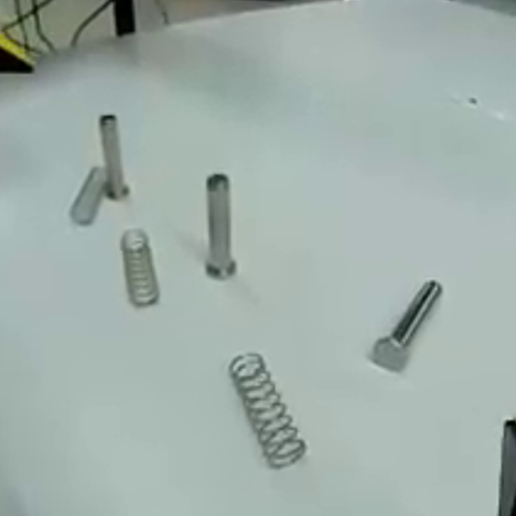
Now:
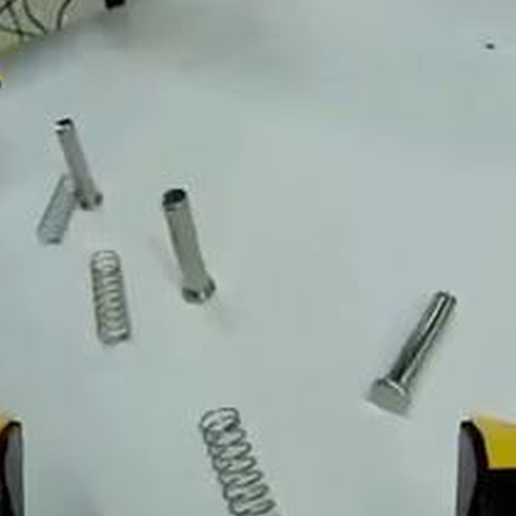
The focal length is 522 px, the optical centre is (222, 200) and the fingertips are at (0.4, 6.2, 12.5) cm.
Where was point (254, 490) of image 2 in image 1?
[280, 421]
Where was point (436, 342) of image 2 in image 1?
[426, 318]
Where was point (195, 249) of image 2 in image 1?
[226, 230]
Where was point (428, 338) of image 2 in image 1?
[419, 313]
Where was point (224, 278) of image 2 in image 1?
[243, 263]
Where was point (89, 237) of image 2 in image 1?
[118, 220]
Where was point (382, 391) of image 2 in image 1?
[383, 350]
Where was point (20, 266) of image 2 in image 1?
[51, 242]
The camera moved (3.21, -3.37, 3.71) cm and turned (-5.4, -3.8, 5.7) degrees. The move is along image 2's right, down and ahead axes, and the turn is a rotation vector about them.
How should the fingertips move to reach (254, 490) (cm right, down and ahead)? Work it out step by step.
Match in image 1: (280, 421)
Lens distortion: too large to triangulate
Estimated depth ≈ 16.7 cm
Right of the camera ≈ 1.2 cm
Down from the camera ≈ 10.4 cm
From the fingertips = (right, down, depth) - fingertips = (1.2, 10.4, 16.7) - (0.4, 6.2, 12.5) = (0.8, 4.2, 4.2) cm
Between the fingers? no
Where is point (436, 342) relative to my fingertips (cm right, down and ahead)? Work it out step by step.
Match in image 1: (426, 318)
Lens distortion: large, but it has little effect on this depth
Without the rotation = (426, 318) rotated by (5.4, 3.8, -5.7) degrees = (472, 247)
Parallax in y = 247 - 342 = -95 px
Pixels from centre = 247 - 200 = 47 px
Depth = (focal length · move down - pixels from centre · move ahead) / parallax = (522 · (-3.37) - 47 · 3.71) / (-95) = (-1759.14 - 174.37) / (-95) = -1933.51 / (-95) = 20.4 cm
Right of the camera ≈ 9.1 cm
Down from the camera ≈ 6.1 cm
From the fingertips = (right, down, depth) - fingertips = (9.1, 6.1, 20.4) - (0.4, 6.2, 12.5) = (8.7, -0.1, 7.9) cm
Between the fingers? no
